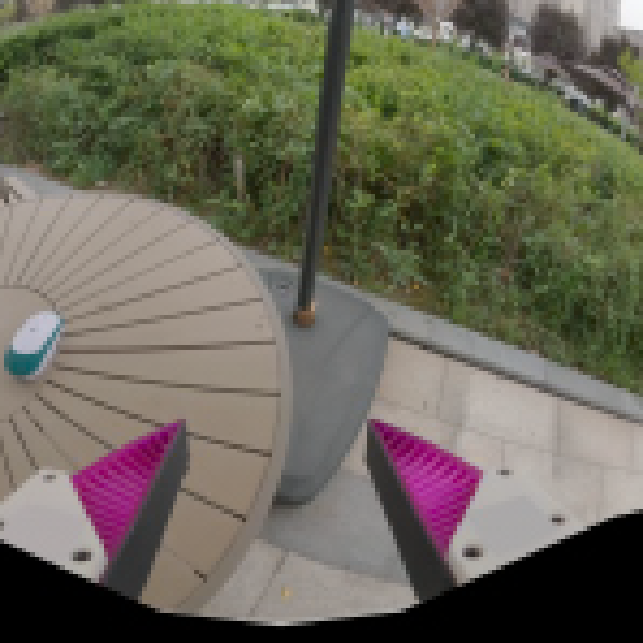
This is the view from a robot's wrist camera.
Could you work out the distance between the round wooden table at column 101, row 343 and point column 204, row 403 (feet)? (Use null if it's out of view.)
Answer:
0.5 feet
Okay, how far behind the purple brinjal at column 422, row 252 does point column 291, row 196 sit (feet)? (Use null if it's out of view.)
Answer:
null
